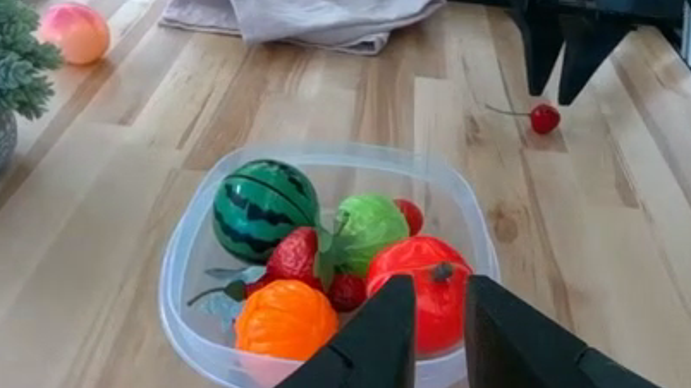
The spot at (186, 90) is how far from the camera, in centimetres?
Somewhere near 51.0cm.
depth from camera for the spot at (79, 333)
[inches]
Close to 12.3in.
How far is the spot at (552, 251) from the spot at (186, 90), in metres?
Looks like 0.341m.
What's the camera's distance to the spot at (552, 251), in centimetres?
I'd say 37.4cm.
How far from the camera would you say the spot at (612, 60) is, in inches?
It's roughly 24.1in from the lens.
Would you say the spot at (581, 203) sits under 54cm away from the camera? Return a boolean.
true
